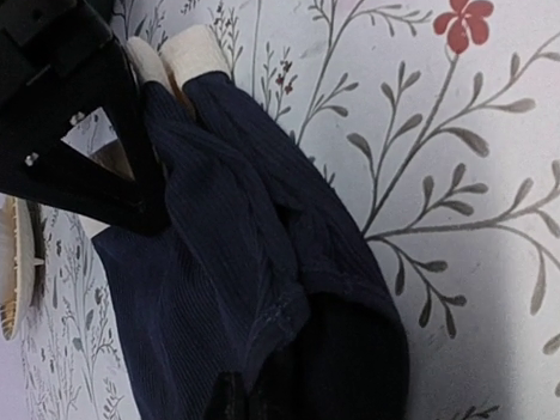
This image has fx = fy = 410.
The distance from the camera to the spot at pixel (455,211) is 9 cm.
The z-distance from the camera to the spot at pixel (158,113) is 14 cm.
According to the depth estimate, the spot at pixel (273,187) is 13 cm from the camera.
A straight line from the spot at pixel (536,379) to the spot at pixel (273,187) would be 9 cm long.
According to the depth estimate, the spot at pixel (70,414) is 30 cm from the camera.
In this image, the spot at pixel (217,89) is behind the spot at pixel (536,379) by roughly 7 cm.
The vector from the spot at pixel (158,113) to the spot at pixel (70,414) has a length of 31 cm.
